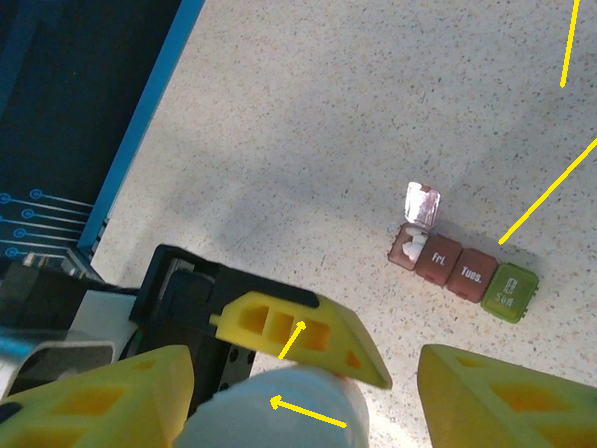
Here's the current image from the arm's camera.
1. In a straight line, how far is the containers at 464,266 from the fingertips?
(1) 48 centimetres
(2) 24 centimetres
2
